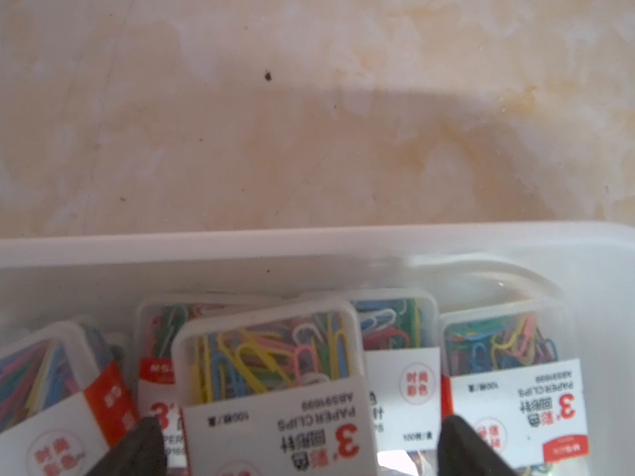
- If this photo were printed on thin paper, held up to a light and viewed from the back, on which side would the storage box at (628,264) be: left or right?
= left
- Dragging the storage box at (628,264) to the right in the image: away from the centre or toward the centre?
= away from the centre
